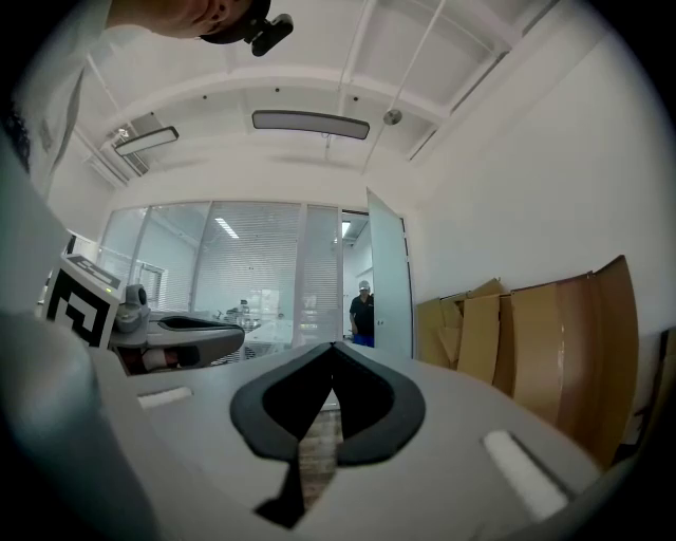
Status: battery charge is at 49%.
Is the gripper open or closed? The gripper appears to be closed, as its tips meet.
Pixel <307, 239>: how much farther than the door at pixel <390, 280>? 0.22 metres
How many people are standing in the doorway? One person.
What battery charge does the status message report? The status message reports a battery charge of 49%.
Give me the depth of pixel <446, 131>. 1.45 metres
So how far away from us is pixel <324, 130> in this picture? 1.21 metres
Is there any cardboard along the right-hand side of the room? Yes, brown cardboard is standing against the wall on the right.
